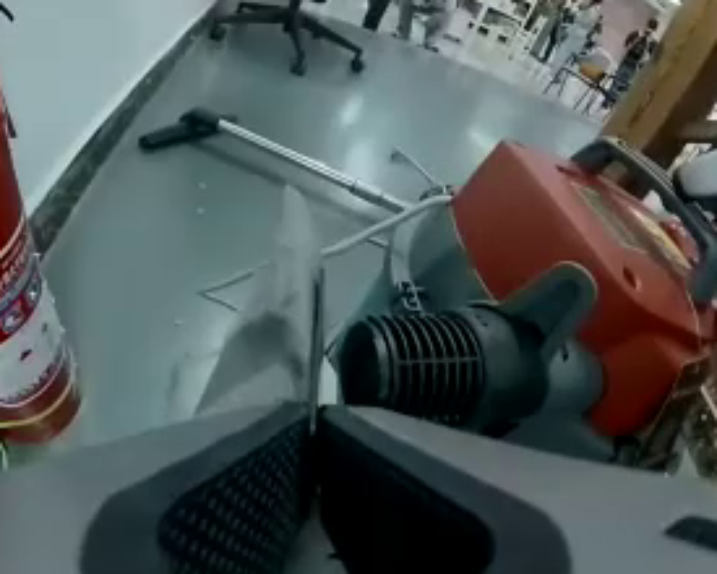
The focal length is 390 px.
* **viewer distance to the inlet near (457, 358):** 6.5 inches.
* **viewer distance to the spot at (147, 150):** 28.2 inches.
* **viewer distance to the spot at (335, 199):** 33.4 inches.
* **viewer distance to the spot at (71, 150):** 19.9 inches.
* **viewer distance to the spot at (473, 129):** 61.5 inches.
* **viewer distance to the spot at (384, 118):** 50.4 inches.
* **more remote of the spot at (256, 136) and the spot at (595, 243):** The spot at (256, 136).
